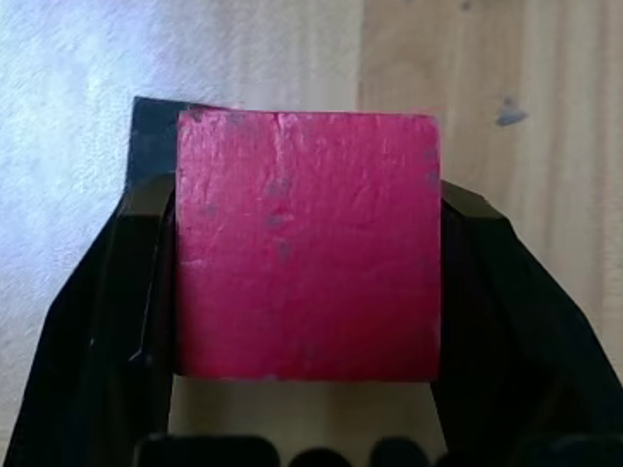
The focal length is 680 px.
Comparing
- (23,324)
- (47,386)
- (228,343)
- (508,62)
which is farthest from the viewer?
(508,62)

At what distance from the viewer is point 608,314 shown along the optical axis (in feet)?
0.503

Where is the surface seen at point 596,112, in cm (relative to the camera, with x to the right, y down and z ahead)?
(6.3, -2.7, 15.5)

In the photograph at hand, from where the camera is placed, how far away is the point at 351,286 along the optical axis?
0.100m

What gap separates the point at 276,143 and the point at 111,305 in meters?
0.034

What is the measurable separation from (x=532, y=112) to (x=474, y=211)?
0.185 feet

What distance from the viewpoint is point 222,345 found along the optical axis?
0.325 feet

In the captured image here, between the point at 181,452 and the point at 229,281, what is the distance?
4.0 cm

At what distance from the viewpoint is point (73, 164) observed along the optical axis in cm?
13.5

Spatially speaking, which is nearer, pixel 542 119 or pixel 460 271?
pixel 460 271

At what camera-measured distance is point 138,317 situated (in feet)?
0.269

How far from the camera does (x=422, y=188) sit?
10.2 centimetres

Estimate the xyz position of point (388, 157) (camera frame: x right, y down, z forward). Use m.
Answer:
(0.011, -0.011, 0.101)

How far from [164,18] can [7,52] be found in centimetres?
3.4

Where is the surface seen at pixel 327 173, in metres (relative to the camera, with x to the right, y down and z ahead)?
(0.002, -0.009, 0.100)

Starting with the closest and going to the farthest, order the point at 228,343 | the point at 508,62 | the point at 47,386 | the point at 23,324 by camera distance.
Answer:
the point at 47,386, the point at 228,343, the point at 23,324, the point at 508,62

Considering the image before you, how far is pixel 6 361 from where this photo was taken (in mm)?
131

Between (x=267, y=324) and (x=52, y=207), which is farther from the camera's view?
(x=52, y=207)

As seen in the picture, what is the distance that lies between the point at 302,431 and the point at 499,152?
72mm

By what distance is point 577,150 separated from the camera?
154 mm

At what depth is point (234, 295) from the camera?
9.9 centimetres

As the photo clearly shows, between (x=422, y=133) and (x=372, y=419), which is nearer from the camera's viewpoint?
(x=422, y=133)
